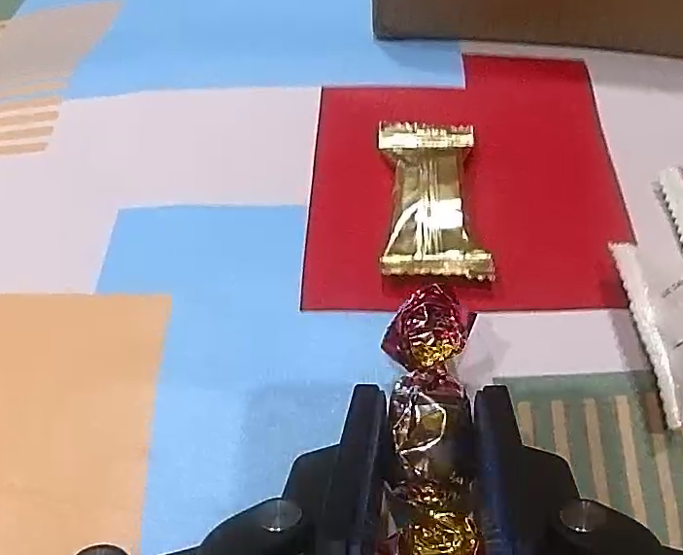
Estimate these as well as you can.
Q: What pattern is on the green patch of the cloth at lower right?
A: It has tan stripes running across the green.
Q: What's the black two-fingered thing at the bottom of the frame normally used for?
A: It's a gripper, used for grasping and holding objects.
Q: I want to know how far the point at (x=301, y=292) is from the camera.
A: 15.8 cm.
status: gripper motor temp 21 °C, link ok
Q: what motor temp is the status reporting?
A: 21 °C
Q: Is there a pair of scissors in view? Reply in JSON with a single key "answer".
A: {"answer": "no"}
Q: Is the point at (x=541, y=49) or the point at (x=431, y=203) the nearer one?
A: The point at (x=431, y=203).
